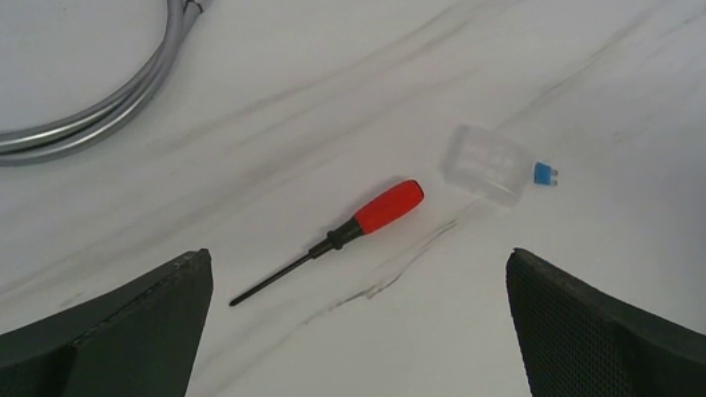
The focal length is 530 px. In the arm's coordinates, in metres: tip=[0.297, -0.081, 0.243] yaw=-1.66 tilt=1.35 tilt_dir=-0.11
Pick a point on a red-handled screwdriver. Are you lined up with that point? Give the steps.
Red-handled screwdriver: at (404, 197)
Going straight down, the gripper lands at: (325, 376)
Error right in the picture ≈ 0.057 m
Error up in the picture ≈ 0.128 m
Picture right, in the arm's axes = (cos(yaw), sin(yaw)) = (cos(-1.66), sin(-1.66)) = (-0.089, -0.996)
Picture up, in the arm's axes = (-sin(yaw), cos(yaw)) = (0.996, -0.089)
Move = error right · picture right + error up · picture up = 0.057 · (-0.089, -0.996) + 0.128 · (0.996, -0.089) = (0.122, -0.068) m
Goal = tip + move = (0.297, -0.081) + (0.122, -0.068) = (0.419, -0.149) m
Distance to move = √(0.122² + (-0.068)²) = 0.140 m
Lined up (within 0.02 m)? 0.140 ≥ 0.02, so no
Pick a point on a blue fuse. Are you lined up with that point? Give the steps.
Blue fuse: at (543, 174)
Going straight down, the gripper lands at: (325, 376)
Error right in the picture ≈ 0.178 m
Error up in the picture ≈ 0.162 m
Picture right, in the arm's axes = (cos(yaw), sin(yaw)) = (cos(-1.66), sin(-1.66)) = (-0.089, -0.996)
Picture up, in the arm's axes = (-sin(yaw), cos(yaw)) = (0.996, -0.089)
Move = error right · picture right + error up · picture up = 0.178 · (-0.089, -0.996) + 0.162 · (0.996, -0.089) = (0.146, -0.192) m
Goal = tip + move = (0.297, -0.081) + (0.146, -0.192) = (0.443, -0.273) m
Distance to move = √(0.146² + (-0.192)²) = 0.241 m
Lined up (within 0.02 m)? 0.241 ≥ 0.02, so no
